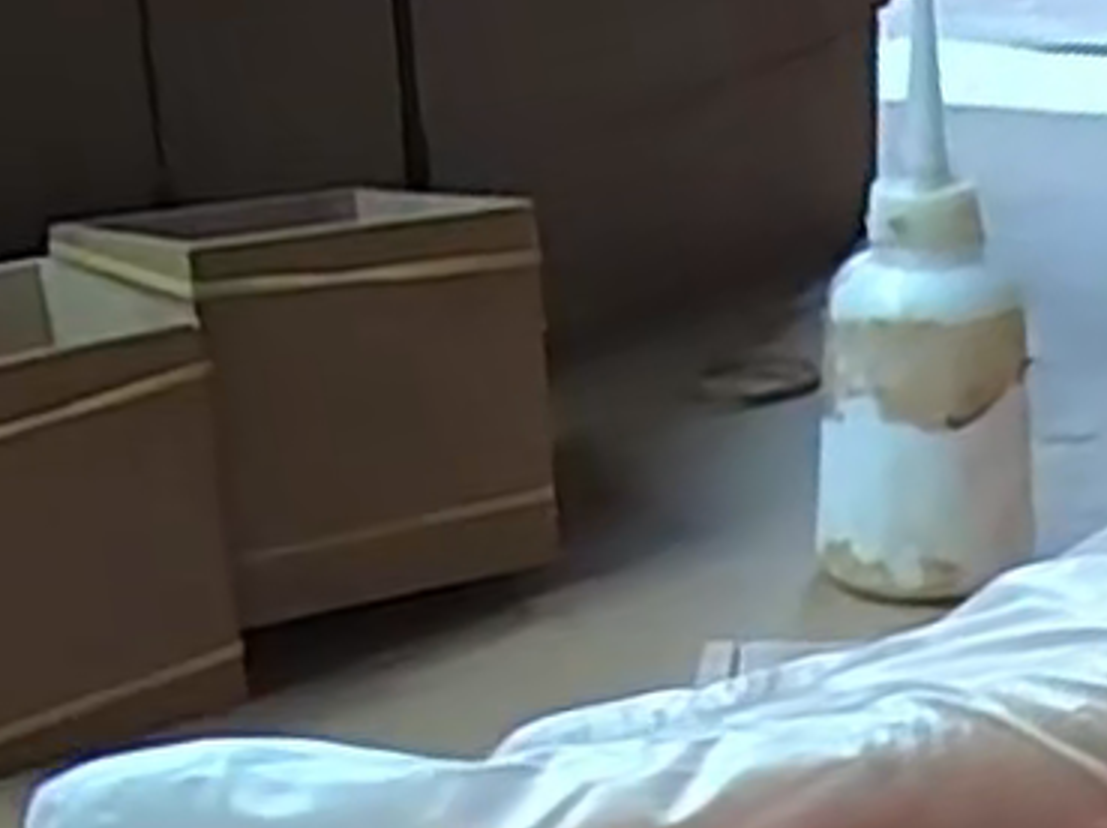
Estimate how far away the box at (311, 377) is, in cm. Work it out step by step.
Edges: (50, 256), (542, 256)
Physical size ~ 15.0 cm
Apparent size = 542 - 50 = 492 px
Focal length ~ 1990 px
Depth = focal length * physical size / apparent size = 1990 * 15.0 / 492 = 60.7 cm
